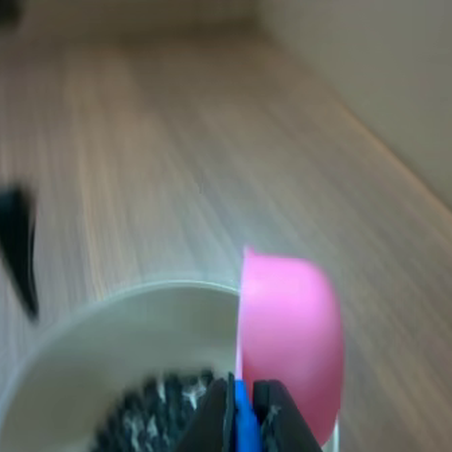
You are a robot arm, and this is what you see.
- how far sideways is the pink scoop at pixel (291, 336) from the tool tip
Use mm. Format: JSON Use signs: + is left.
- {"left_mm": -11}
- For alignment with the bowl at pixel (160, 328), is a left correction of the hand required? Format: JSON
- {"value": true}
- Find the distance between the pink scoop at pixel (291, 336) and the camera. Use mm. Format: JSON
- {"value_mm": 118}
- How far does the hand need to go straight ahead to be even with the bowl at pixel (160, 328) (mm)? Format: JSON
- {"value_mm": 165}
